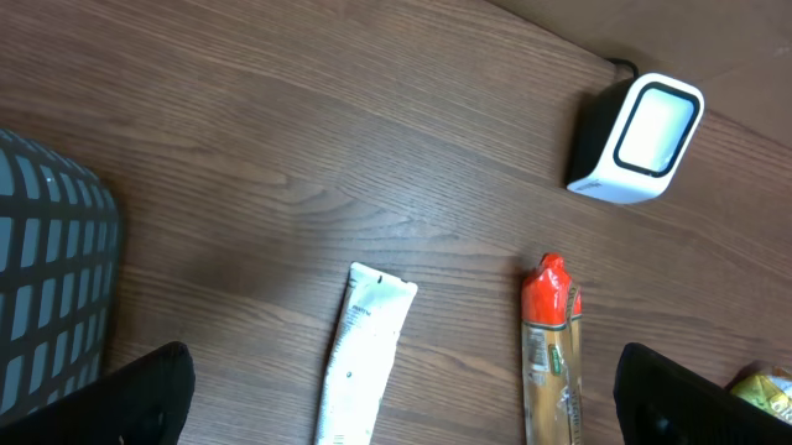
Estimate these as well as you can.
The tube at 378,296 is located 30.0 cm from the end effector's fingertips.
